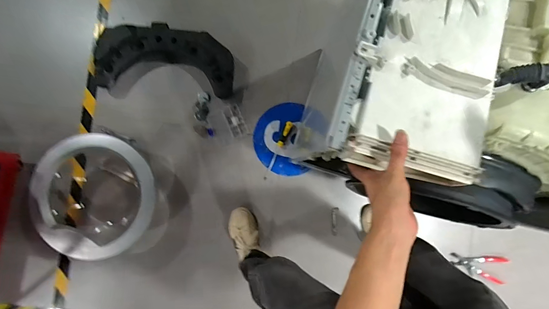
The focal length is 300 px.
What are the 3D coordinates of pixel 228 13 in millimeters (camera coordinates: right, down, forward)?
(-178, -547, 1155)

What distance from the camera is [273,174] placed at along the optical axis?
1.16m

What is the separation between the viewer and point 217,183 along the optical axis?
116.1 cm

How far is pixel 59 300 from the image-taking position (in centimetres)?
113.3

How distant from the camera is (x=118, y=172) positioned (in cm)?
112.3

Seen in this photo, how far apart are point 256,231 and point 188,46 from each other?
2.425 feet

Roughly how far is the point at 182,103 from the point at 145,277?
0.67m

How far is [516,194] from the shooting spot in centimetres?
51.4

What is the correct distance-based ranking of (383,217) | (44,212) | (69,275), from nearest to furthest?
(383,217) → (44,212) → (69,275)

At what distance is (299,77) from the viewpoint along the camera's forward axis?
1152 mm

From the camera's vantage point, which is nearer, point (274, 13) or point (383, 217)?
point (383, 217)

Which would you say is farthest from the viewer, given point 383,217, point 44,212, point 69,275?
point 69,275

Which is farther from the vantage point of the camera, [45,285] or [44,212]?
[45,285]

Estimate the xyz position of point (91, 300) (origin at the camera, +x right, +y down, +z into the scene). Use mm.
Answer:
(-692, 554, 1126)

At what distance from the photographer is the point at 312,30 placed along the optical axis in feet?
3.77

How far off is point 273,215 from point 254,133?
0.33 metres

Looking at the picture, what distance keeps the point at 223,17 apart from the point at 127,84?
447mm

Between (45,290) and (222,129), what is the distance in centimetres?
91.4

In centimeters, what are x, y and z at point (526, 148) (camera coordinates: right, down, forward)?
(38.6, -0.9, 45.5)

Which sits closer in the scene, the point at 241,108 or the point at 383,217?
the point at 383,217

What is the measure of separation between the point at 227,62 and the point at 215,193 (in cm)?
50.5

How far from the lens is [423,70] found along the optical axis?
1.286 ft

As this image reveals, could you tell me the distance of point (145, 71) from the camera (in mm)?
1122
